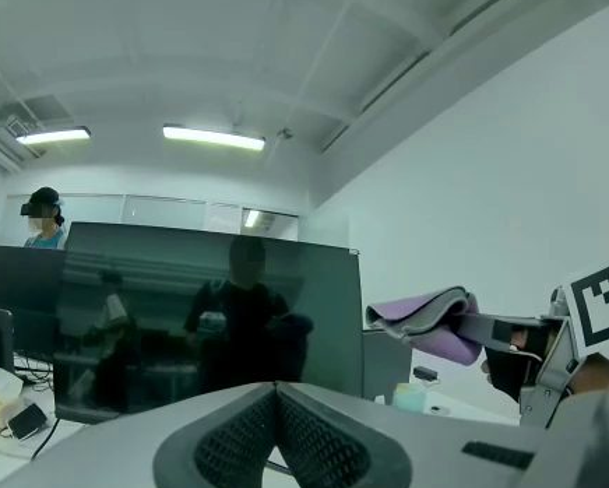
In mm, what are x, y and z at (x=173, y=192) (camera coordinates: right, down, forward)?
(-1899, -829, 2807)

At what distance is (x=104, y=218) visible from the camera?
91.87 inches

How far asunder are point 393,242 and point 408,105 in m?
1.583

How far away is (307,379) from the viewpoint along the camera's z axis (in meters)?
0.366

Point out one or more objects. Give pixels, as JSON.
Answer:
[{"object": "cloth", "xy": [433, 315]}]

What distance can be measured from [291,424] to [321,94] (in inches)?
138.11

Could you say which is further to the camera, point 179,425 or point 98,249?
point 98,249

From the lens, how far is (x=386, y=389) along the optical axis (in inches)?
22.07

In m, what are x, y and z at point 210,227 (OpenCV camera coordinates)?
(-1.373, -0.277, 2.948)

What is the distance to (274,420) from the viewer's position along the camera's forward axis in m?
0.084

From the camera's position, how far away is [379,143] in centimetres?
252.5

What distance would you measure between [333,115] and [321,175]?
113.3cm

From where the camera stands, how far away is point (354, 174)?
2.917 metres

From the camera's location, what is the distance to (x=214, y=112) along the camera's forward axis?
111.67 inches

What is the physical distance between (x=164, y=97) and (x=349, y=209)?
302.8cm

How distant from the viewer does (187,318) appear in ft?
1.021

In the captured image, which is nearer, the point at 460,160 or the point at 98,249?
the point at 98,249

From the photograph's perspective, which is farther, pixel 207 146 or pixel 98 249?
pixel 207 146
